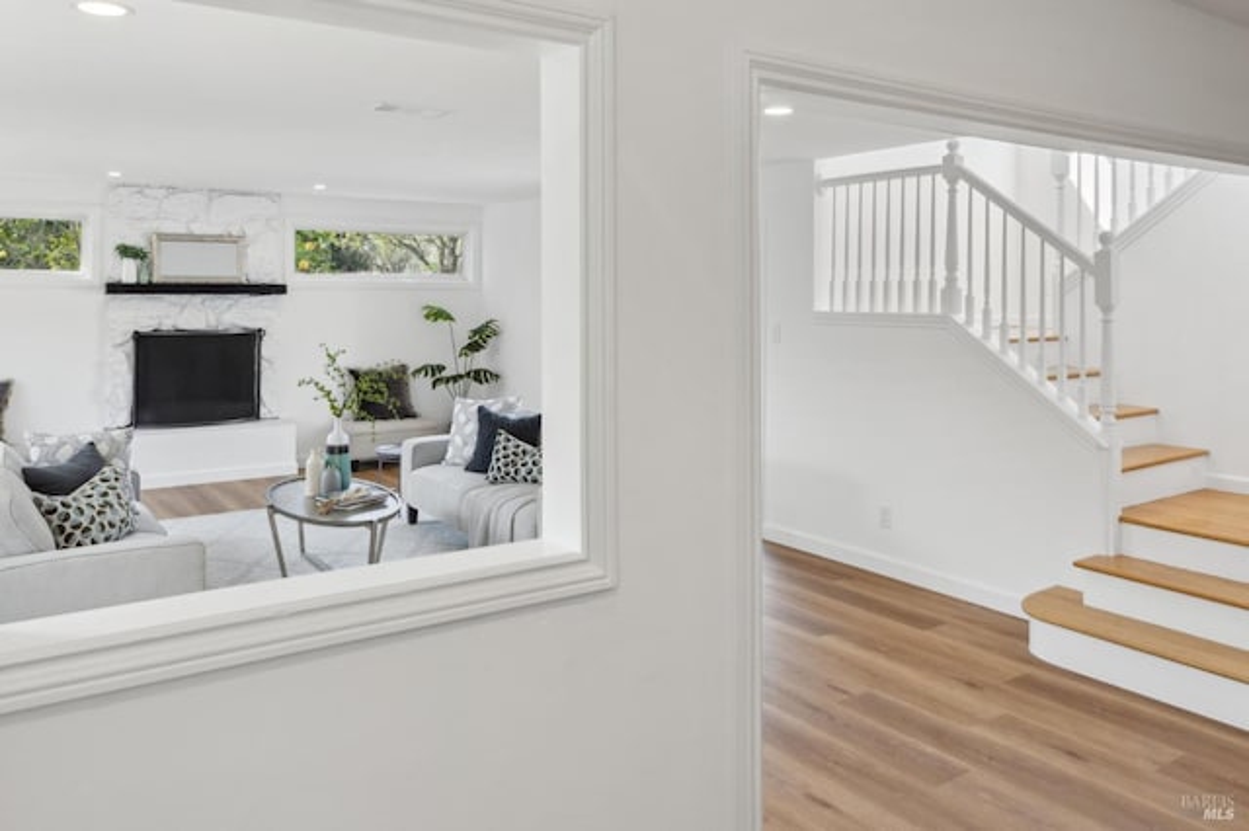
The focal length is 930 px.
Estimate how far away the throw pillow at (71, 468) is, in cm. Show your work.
Edge pixels: (28, 488), (104, 458)
Actual span ≈ 34.4 cm
Apparent span = √((104 - 28)² + (488 - 458)²) = 82 px
Depth = focal length × actual span / apparent span = 930 × 34.4 / 82 = 390.1 cm
